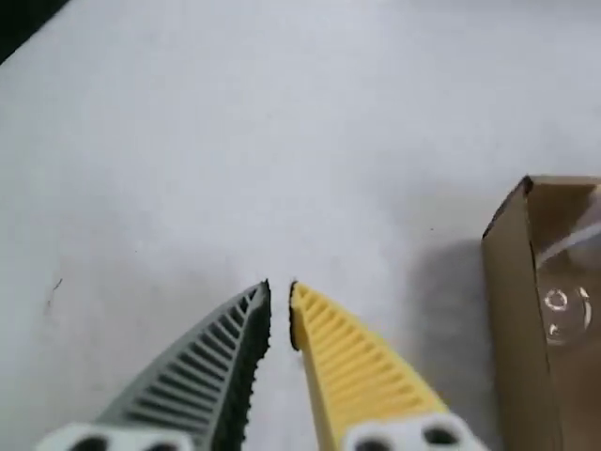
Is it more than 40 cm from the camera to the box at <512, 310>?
No.
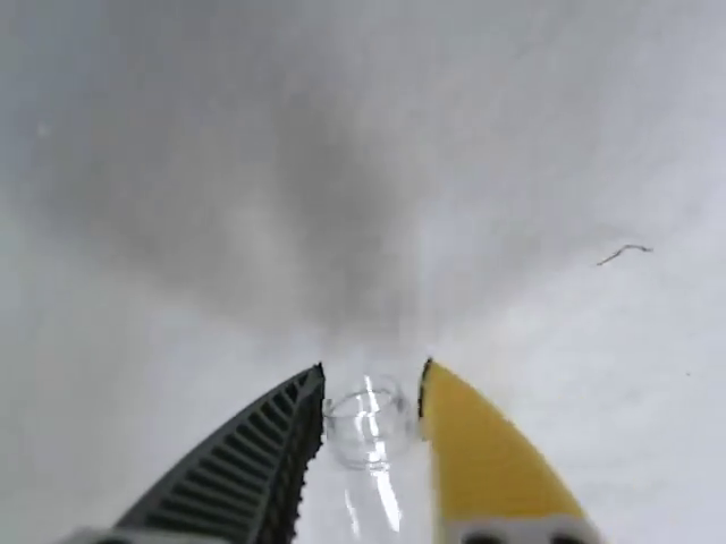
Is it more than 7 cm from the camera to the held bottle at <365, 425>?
Yes.
